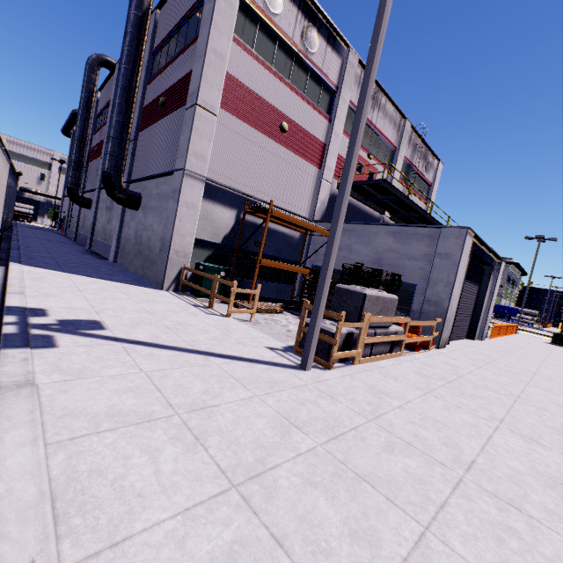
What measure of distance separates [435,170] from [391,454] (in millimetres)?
30294

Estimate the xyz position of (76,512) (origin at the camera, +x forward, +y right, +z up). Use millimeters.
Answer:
(2039, -1482, -1673)

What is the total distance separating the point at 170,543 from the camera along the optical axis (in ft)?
6.44

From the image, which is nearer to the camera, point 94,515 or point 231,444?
point 94,515

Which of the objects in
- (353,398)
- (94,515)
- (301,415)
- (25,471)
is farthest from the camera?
(353,398)

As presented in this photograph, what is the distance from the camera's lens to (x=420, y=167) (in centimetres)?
2508

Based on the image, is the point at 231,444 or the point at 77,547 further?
the point at 231,444

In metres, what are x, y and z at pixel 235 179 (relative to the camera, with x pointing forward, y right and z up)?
(12.91, -2.12, 4.66)

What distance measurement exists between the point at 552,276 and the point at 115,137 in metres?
67.8

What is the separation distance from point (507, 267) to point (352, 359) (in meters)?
82.4

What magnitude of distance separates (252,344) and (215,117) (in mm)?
9685

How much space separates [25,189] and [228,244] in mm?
65148

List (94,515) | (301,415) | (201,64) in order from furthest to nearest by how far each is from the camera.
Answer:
(201,64), (301,415), (94,515)

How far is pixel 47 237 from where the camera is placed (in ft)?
85.5

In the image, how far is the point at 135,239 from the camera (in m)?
15.2

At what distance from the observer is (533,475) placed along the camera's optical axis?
3.74 meters

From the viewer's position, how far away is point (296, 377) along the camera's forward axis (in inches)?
211

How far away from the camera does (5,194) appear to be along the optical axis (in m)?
10.5

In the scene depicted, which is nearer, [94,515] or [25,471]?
[94,515]

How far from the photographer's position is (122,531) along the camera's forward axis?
6.47 feet

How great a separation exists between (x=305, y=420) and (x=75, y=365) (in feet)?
11.2

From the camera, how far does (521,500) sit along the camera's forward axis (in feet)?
10.4

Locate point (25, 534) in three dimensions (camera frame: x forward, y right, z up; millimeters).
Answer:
(1812, -1645, -1628)
